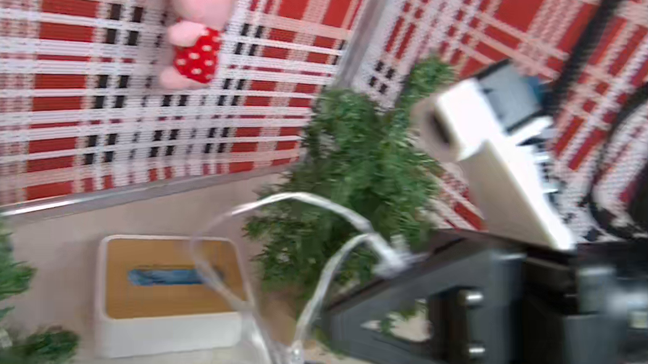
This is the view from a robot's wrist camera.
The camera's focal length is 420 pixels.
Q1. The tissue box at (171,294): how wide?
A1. ~142 millimeters.

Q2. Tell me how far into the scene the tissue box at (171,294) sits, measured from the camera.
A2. ~493 millimeters.

